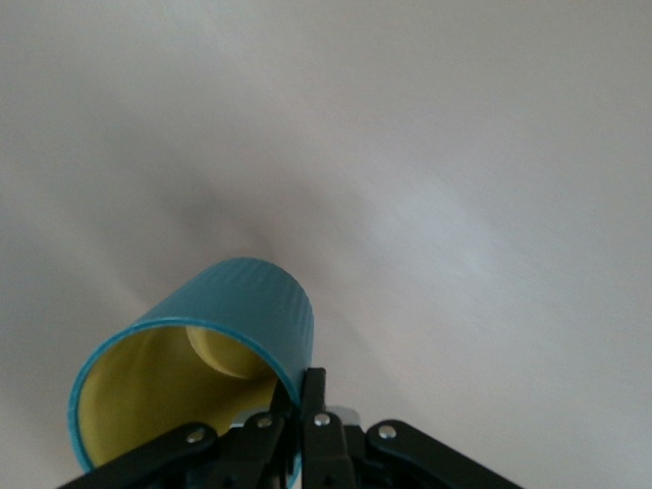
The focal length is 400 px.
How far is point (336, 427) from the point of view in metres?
0.114

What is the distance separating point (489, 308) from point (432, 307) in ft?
0.128

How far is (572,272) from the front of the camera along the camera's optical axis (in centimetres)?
26.4

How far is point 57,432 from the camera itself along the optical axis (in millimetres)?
297

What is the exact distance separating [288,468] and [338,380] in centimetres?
15.6

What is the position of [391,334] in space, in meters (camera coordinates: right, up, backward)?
(0.044, -0.062, -0.276)

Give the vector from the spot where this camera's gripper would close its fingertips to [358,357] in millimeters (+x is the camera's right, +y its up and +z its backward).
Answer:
(32, -19, -115)

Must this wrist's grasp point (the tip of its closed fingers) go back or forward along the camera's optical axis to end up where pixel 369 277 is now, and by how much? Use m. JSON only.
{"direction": "forward", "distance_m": 0.108}

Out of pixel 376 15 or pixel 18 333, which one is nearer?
pixel 376 15

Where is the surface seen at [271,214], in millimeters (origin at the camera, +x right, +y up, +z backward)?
(-39, 22, -270)

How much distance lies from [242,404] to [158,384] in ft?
0.140

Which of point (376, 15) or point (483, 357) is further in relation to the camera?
point (483, 357)

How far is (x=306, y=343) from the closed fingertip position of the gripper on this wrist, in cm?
2.3

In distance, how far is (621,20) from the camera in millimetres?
245

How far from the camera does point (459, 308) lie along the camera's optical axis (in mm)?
271

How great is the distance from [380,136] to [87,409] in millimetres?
215

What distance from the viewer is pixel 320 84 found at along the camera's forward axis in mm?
259

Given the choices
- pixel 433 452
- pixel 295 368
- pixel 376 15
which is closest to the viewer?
pixel 433 452

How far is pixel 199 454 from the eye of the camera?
0.104 metres

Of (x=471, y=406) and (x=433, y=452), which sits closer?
(x=433, y=452)

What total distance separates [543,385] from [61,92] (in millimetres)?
391

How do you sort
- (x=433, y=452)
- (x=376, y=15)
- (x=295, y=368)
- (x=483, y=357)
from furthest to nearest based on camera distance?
(x=483, y=357) > (x=376, y=15) > (x=295, y=368) > (x=433, y=452)

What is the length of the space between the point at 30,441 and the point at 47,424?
0.80 inches

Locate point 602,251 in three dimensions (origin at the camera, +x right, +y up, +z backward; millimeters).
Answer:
(184, -3, -262)

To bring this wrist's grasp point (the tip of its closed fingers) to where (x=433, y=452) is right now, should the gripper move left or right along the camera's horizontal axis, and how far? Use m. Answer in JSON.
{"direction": "right", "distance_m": 0.037}

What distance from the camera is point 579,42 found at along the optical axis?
0.248 m

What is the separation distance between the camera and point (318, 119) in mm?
261
